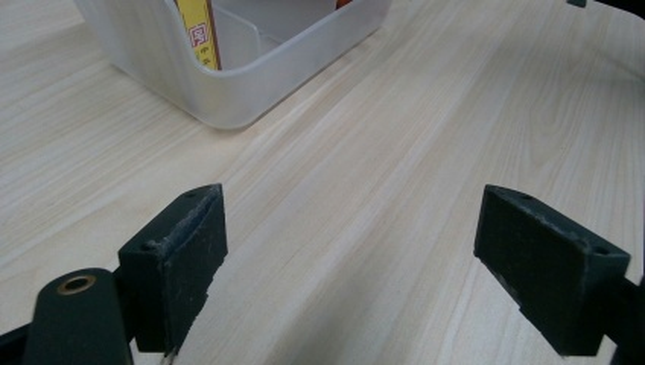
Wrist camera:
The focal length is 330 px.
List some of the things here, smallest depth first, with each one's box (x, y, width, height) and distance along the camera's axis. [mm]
1. yellow box: [175, 0, 46, 70]; 171 mm
2. translucent plastic bin: [76, 0, 315, 129]; 269 mm

